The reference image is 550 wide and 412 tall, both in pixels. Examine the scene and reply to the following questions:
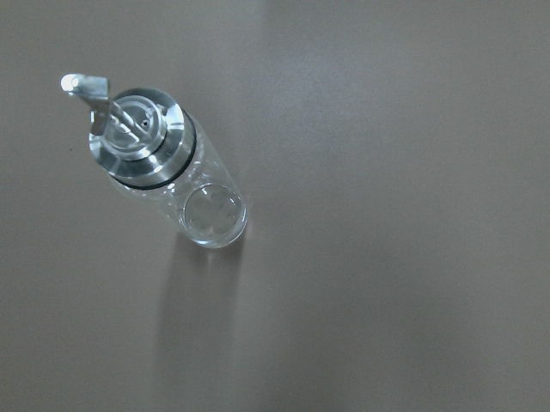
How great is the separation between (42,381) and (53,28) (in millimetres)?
356

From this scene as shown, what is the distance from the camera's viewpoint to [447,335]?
0.316 metres

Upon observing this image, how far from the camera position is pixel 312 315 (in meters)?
0.328

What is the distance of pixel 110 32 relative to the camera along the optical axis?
16.58 inches

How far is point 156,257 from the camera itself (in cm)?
35.1

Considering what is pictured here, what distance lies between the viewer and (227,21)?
413 millimetres

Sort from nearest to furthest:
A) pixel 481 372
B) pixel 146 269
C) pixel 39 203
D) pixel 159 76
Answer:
pixel 481 372 → pixel 146 269 → pixel 39 203 → pixel 159 76

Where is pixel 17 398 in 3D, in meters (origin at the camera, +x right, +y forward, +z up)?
(-0.215, 0.328, -0.162)

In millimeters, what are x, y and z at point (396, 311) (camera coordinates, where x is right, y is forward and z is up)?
(98, 324, -87)

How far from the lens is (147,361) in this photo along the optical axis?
12.91 inches

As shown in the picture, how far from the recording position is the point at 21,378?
333 mm

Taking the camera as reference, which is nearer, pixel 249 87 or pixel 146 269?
pixel 146 269

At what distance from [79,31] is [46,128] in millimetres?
115

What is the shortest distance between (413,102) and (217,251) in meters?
0.227

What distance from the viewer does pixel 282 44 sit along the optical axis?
0.401 m

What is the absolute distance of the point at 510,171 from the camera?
34.8cm

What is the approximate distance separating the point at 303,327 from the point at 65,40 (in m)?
0.383

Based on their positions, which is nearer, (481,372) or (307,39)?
(481,372)

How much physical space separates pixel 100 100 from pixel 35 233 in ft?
0.864

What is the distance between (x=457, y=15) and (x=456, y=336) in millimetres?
306

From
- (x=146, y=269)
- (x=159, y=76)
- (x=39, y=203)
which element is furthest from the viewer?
(x=159, y=76)

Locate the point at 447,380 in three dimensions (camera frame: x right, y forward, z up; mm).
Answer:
(133, 308, -137)

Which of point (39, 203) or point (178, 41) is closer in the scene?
point (39, 203)
